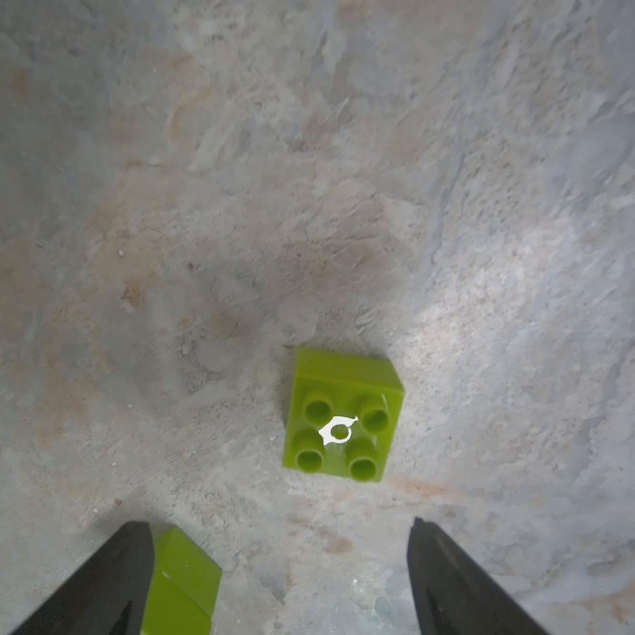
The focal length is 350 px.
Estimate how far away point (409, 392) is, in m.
0.117
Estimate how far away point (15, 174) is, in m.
0.099
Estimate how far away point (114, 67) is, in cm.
8.8
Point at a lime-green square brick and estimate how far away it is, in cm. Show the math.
Pixel: (350, 387)
Edge pixels: (336, 475), (352, 355)
Apparent span = sqrt((352 - 336)**2 + (475 - 355)**2) = 121 px
True span ~ 3.6 cm
Distance = focal length * true span / apparent span = 350 * 3.6 / 121 = 10.4 cm
